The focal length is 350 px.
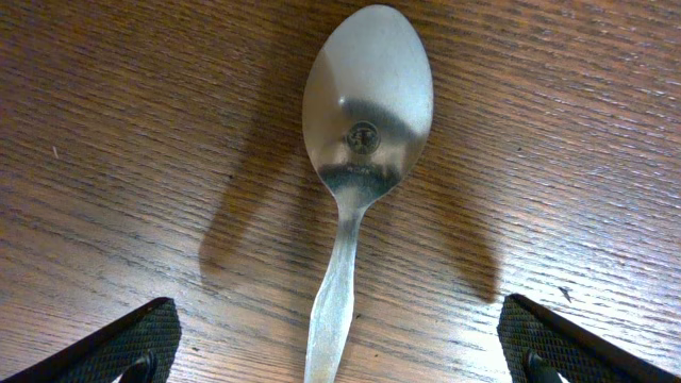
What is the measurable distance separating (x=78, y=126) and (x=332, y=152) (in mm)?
69

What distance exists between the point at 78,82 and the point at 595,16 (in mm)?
122

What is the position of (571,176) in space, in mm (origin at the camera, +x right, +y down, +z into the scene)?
(58, -4, 87)

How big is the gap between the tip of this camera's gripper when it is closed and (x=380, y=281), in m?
0.016

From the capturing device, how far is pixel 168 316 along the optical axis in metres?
0.091

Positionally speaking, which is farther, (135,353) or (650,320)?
(650,320)

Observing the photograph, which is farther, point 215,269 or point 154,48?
point 215,269

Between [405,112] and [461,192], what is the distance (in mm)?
29

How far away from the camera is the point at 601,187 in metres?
0.087

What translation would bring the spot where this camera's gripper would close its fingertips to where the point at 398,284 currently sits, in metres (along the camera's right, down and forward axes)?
(0.018, -0.007, 0.006)

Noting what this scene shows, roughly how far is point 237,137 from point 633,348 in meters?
0.132

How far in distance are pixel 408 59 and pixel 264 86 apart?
0.113ft

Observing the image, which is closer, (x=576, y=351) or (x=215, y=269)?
(x=576, y=351)

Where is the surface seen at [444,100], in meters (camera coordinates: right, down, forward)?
(0.024, -0.022, 0.082)

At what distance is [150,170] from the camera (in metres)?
0.093

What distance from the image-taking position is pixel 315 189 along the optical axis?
0.092 meters

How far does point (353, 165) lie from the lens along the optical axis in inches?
3.02

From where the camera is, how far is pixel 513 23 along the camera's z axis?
76mm

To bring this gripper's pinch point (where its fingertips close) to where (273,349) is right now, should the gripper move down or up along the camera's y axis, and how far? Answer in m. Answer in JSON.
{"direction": "down", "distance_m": 0.018}

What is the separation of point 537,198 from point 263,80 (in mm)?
76

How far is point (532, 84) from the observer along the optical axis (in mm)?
80

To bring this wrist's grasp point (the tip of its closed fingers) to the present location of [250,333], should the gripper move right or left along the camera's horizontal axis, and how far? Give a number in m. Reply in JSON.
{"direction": "left", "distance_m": 0.028}

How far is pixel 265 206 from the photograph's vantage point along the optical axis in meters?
0.095

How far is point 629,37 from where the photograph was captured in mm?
75

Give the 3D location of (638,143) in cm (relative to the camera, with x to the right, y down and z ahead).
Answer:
(7.2, -1.2, 8.3)
